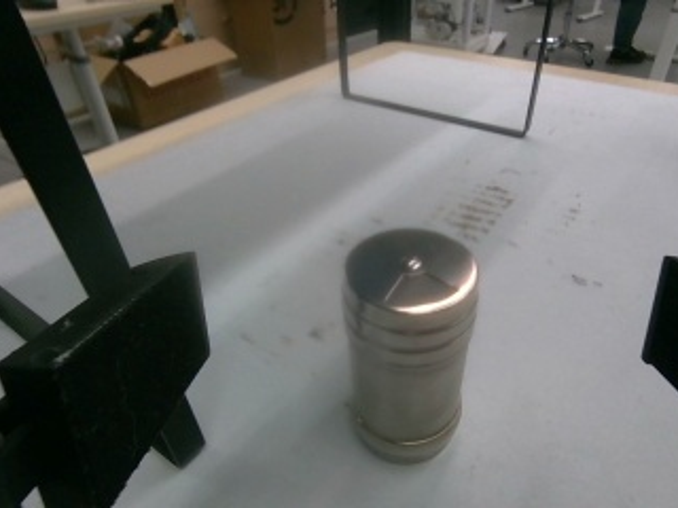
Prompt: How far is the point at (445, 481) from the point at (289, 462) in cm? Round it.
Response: 6 cm or so.

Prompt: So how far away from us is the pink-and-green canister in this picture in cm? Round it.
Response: I don't see a pink-and-green canister.

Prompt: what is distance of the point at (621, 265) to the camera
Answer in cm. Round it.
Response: Around 25 cm.

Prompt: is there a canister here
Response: yep

